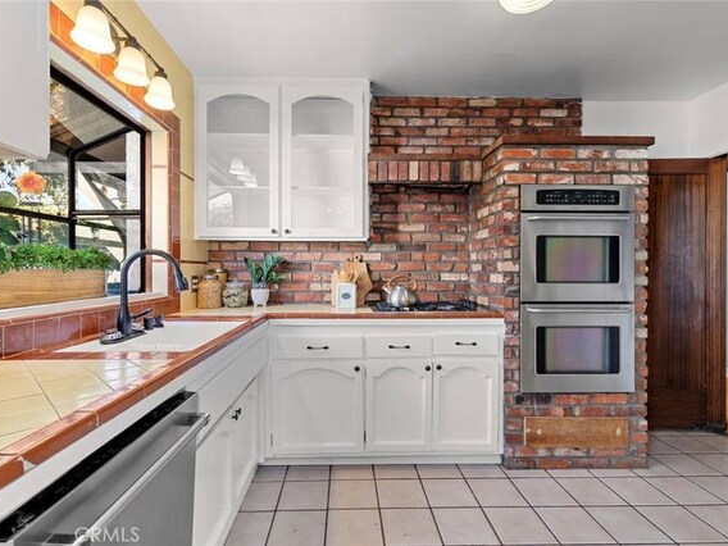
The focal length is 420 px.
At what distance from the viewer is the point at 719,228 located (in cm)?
297

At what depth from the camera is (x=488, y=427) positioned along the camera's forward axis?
7.88ft

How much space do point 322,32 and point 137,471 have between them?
2.11 metres

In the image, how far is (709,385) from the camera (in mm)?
2993

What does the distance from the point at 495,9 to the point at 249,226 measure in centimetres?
178

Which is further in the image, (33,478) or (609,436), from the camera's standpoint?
(609,436)

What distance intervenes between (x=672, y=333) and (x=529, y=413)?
141 centimetres

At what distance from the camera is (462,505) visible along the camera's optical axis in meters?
2.02

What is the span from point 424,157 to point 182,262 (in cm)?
164

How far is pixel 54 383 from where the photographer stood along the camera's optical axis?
945mm

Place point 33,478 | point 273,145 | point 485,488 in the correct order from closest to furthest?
point 33,478 → point 485,488 → point 273,145

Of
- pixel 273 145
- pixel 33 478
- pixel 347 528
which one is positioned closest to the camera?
pixel 33 478

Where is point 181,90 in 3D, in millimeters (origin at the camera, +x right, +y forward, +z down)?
(-1085, 2440, -1084)

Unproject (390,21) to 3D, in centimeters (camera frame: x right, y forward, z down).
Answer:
(13, 207, -125)

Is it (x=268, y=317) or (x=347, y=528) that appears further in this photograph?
(x=268, y=317)

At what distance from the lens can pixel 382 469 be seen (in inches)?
92.9

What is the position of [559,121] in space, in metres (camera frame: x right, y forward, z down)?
(1.36, 2.97, -1.06)

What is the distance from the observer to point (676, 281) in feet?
9.83

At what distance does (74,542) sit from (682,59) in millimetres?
3394

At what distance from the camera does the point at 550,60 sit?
248cm

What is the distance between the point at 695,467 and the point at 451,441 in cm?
141

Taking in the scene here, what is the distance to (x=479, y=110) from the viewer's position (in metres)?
2.96
